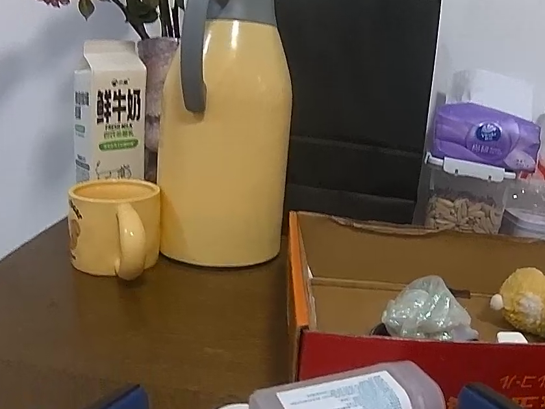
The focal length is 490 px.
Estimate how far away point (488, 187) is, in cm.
58.0
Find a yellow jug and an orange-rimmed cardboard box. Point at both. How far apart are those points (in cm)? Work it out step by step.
Yellow jug: pixel (226, 92), depth ≈ 43.4 cm
Orange-rimmed cardboard box: pixel (348, 268), depth ≈ 47.8 cm
Gap across the image ≈ 20.3 cm
Depth gap = 47.8 - 43.4 = 4.4 cm
Straight-line distance = √(gap across the image² + depth gap²) = √(20.3² + 4.4²) = 20.8 cm
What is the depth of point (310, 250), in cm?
46.8
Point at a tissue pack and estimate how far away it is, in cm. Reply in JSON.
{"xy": [478, 133], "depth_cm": 55.6}
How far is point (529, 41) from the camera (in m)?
0.63
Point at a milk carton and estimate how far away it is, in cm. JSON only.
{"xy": [110, 75], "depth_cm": 50.2}
